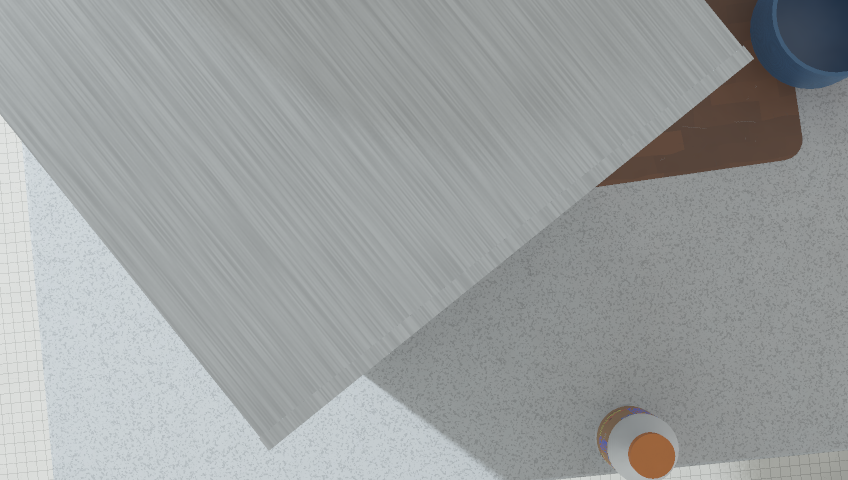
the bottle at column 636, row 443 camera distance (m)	1.13
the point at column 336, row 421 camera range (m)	1.27
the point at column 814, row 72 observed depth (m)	1.19
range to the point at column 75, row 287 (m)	1.27
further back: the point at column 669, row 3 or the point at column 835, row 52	point at column 835, row 52
